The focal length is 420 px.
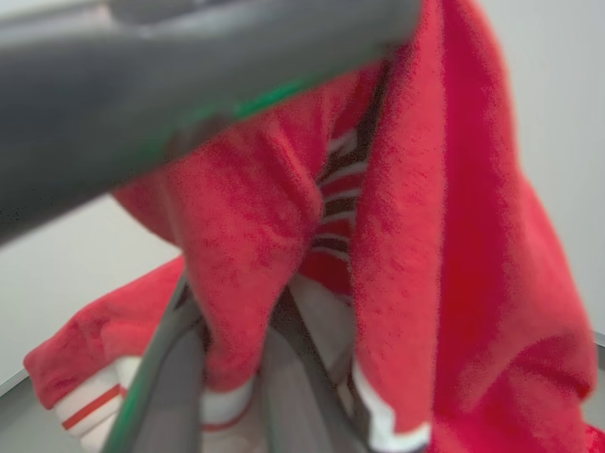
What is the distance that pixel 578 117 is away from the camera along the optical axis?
533 millimetres

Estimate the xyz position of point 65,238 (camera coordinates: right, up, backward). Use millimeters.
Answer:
(-323, -18, -527)

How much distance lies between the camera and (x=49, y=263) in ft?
1.701

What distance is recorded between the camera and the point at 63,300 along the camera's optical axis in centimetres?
56.0

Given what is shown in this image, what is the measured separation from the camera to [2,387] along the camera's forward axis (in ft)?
1.689

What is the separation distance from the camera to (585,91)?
0.517 metres

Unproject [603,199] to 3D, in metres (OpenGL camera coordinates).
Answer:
(0.351, 0.033, -0.563)

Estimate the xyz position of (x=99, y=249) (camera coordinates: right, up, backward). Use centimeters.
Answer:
(-30.4, -3.6, -58.9)

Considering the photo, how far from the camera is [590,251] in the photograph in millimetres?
600

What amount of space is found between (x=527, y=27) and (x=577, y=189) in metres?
0.203

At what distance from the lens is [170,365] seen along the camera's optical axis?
0.216 ft

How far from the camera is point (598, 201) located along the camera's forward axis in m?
0.567

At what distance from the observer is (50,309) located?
54.5 centimetres

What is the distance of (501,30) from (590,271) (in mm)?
328
